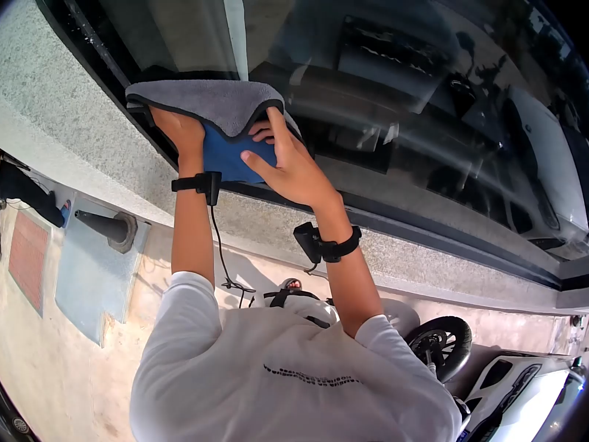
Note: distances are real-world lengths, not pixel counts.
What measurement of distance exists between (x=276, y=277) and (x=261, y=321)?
3.477 feet

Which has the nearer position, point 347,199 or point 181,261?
point 181,261

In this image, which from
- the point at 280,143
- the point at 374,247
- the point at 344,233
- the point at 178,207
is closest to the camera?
the point at 280,143

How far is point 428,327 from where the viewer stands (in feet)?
3.960

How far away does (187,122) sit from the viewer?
313 mm

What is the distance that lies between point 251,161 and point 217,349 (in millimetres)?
255

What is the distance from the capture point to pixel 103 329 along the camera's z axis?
1.232 m

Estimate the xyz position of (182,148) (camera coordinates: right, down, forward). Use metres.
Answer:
(-0.201, -0.134, 0.360)

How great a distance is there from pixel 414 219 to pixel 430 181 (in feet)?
3.412

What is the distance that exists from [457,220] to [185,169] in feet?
2.520

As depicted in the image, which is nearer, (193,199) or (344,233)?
(344,233)

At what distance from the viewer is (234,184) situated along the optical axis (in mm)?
557

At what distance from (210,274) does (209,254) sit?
36mm

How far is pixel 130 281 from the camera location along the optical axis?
1.353 m

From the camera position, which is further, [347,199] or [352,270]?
[347,199]

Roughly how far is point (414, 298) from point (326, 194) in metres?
1.470

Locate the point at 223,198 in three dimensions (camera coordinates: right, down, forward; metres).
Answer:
(-0.193, -0.062, 0.598)

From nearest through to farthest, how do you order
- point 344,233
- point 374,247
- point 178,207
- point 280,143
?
point 280,143 < point 344,233 < point 178,207 < point 374,247

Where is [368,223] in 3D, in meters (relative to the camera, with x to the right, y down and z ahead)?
(0.193, 0.007, 0.570)

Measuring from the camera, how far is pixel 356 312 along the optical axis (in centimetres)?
34.8

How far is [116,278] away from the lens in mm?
1311

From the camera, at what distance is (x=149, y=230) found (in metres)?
1.487

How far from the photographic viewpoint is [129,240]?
1.379 metres
